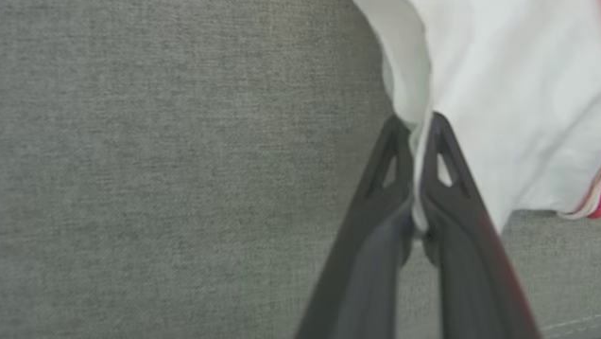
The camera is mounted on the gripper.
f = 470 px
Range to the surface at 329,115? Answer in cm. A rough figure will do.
16 centimeters
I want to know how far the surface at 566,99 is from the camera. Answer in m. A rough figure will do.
0.12 meters
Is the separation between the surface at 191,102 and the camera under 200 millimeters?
Yes
